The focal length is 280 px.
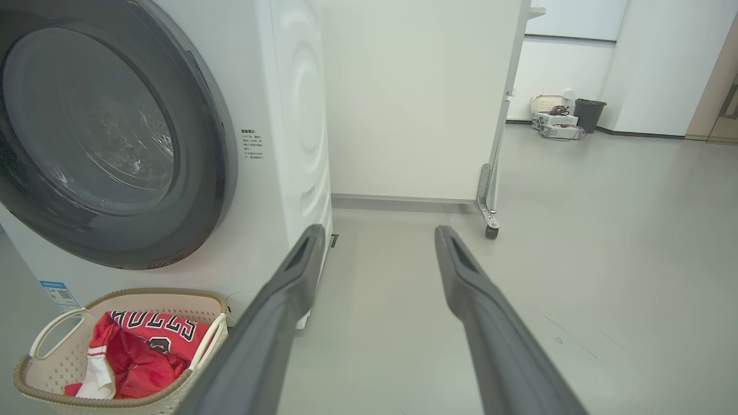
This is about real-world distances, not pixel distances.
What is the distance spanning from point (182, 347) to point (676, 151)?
10.063 ft

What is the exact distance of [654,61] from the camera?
2109 millimetres

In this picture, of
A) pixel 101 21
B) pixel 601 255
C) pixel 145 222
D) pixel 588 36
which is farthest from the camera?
pixel 588 36

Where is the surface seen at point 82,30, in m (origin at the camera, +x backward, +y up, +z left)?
(-0.342, 0.222, 0.362)

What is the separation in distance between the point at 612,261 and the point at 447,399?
727 millimetres

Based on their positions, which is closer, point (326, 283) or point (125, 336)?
point (125, 336)

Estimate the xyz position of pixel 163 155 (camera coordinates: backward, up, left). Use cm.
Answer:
(-45.4, 7.8, 32.7)

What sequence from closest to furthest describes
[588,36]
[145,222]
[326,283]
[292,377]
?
[145,222] < [292,377] < [326,283] < [588,36]

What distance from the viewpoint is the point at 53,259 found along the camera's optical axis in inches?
20.43

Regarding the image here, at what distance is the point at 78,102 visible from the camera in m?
0.44

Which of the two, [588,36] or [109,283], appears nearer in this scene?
[109,283]

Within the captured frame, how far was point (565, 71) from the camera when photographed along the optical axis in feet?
8.16

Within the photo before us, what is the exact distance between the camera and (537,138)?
2227mm

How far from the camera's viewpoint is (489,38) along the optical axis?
0.79 meters

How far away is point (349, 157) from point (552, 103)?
97.28 inches

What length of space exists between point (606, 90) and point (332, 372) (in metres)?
3.19

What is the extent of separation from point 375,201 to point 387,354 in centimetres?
69.3

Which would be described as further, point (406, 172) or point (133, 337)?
point (406, 172)

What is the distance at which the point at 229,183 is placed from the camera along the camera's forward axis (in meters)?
0.40

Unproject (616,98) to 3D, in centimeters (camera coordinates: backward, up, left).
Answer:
(-233.7, 90.3, -213.4)

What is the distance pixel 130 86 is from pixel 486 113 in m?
0.88

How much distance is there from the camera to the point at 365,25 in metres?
0.81

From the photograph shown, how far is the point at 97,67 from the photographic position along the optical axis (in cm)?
38.3
